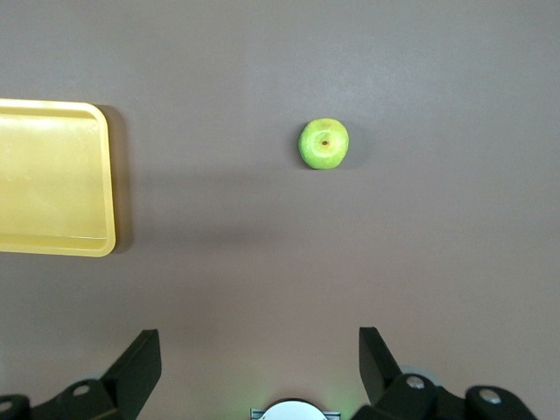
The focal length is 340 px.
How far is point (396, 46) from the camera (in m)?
0.520
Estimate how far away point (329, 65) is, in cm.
53.1
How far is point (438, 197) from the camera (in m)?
0.577
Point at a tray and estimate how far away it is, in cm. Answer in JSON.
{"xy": [55, 165], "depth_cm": 58.4}
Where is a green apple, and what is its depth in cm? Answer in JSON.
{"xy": [324, 139], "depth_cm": 49.8}
